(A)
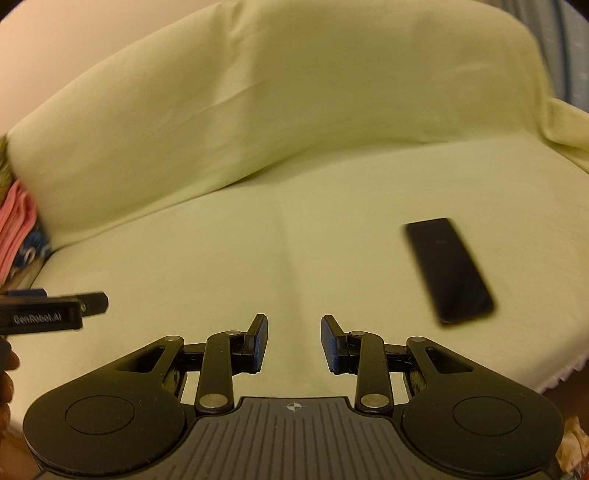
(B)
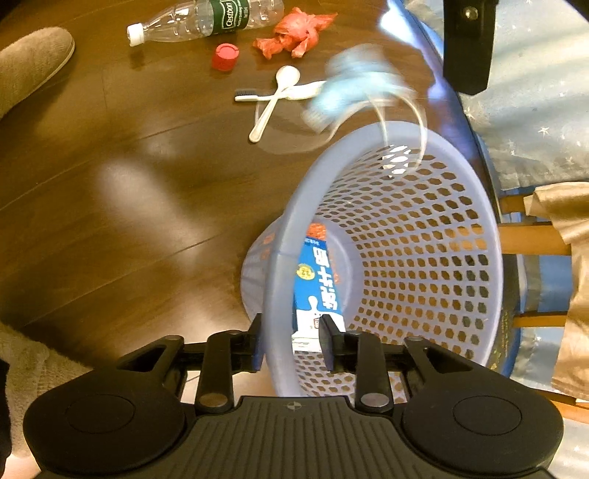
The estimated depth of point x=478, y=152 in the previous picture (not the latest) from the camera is 0.530 m.
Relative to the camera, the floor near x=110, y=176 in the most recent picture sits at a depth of 0.254 m.
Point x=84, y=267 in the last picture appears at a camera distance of 0.241 m.
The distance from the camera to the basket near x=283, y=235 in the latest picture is 0.122 m.
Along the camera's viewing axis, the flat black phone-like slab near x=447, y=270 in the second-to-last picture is 0.303 m out.
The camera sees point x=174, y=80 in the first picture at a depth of 0.487 m.
